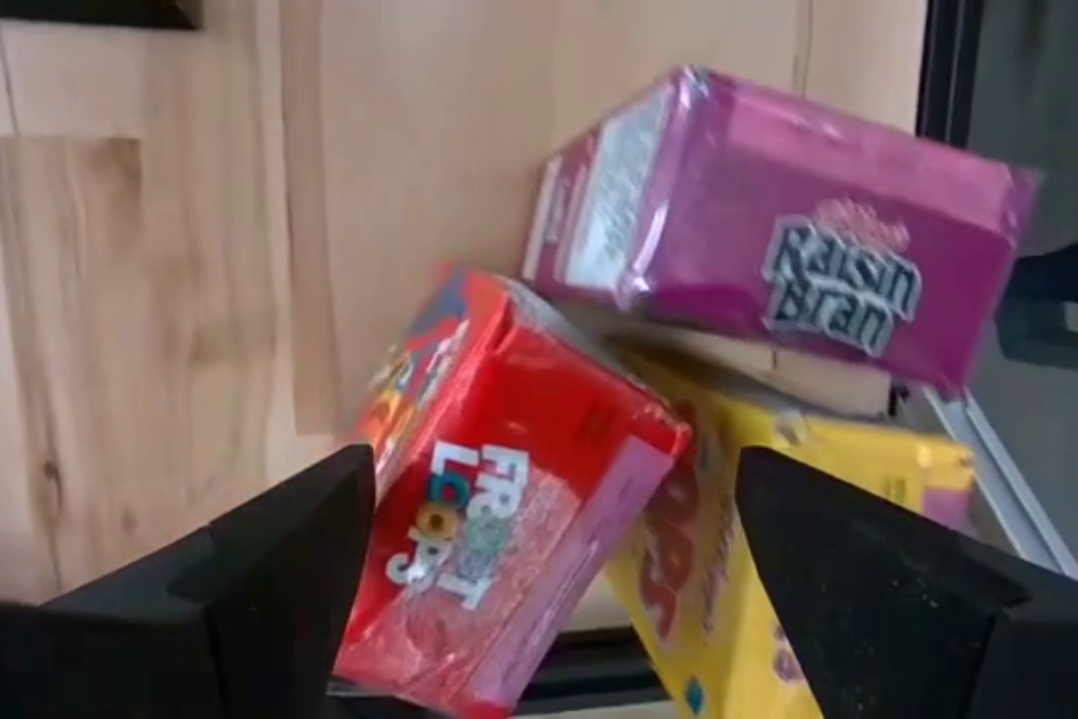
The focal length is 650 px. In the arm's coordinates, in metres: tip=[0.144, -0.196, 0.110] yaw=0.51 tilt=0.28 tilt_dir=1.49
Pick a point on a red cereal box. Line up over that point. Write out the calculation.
Red cereal box: pixel (512, 490)
Where the gripper would land: (556, 467)
Gap right in the picture ~ -0.008 m
Gap up in the picture ~ -0.004 m
Picture right, in the arm's axes = (cos(yaw), sin(yaw)) = (cos(0.51), sin(0.51)) = (0.873, 0.488)
Picture up, in the arm's axes = (-sin(yaw), cos(yaw)) = (-0.488, 0.873)
Move = gap right * picture right + gap up * picture up = -0.008 * (0.873, 0.488) + (-0.004) * (-0.488, 0.873) = (-0.005, -0.007) m
Goal = tip + move = (0.144, -0.196) + (-0.005, -0.007) = (0.139, -0.203) m
Distance to move = sqrt((-0.005)**2 + (-0.007)**2) = 0.009 m
Lined up already (within 0.02 m)? 0.009 < 0.02, so yes
